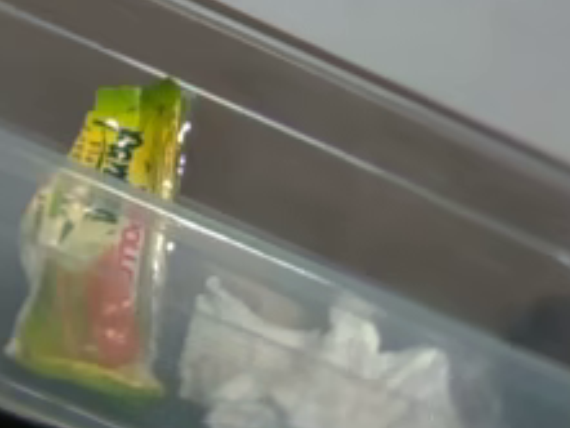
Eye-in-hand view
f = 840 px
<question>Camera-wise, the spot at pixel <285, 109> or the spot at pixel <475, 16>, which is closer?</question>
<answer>The spot at pixel <285, 109></answer>
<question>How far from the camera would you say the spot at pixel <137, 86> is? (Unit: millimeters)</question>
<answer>346 millimetres</answer>
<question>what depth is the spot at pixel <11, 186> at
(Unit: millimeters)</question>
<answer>225 millimetres</answer>
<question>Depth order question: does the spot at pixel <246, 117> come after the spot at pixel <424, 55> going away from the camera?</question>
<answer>Nope</answer>
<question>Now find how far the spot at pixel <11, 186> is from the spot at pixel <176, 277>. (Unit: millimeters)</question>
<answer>52 millimetres</answer>
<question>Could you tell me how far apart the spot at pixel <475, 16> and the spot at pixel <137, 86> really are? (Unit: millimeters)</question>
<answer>330 millimetres</answer>
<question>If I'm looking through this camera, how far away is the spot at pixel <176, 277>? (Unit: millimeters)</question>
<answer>239 millimetres</answer>
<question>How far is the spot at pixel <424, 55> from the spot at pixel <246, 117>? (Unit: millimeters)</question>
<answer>300 millimetres</answer>
